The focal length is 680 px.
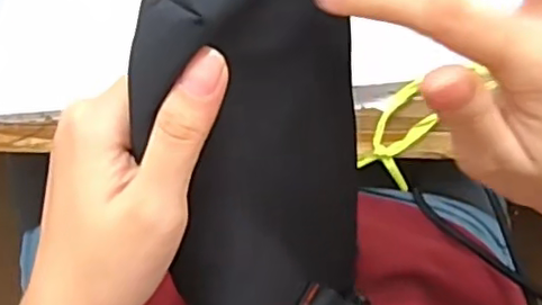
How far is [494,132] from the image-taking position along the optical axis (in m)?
0.23

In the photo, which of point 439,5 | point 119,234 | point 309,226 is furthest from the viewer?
point 309,226

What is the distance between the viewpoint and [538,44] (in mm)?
222

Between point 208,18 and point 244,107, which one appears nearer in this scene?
point 208,18

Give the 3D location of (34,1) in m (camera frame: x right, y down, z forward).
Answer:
(-0.143, -0.091, 0.404)

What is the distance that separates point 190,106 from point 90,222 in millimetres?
56

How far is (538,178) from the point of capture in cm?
24.6

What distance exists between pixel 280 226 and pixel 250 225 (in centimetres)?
2.0

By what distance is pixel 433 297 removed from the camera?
1.156 feet

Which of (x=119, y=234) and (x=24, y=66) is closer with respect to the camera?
(x=119, y=234)

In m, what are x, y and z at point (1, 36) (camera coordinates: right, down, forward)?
(-0.162, -0.069, 0.402)

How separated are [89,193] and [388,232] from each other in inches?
7.95

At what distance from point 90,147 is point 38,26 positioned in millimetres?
198

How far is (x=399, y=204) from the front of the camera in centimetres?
44.6

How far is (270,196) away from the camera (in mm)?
277

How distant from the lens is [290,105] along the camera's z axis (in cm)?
26.7

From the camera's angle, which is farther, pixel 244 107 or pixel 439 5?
pixel 244 107

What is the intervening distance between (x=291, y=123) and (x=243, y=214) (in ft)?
0.13

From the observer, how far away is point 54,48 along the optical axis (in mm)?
413

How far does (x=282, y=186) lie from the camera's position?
28.1cm

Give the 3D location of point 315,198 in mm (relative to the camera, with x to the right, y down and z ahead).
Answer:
(19, 20, 298)

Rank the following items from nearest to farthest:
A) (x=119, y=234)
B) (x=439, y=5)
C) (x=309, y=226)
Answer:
(x=439, y=5) → (x=119, y=234) → (x=309, y=226)
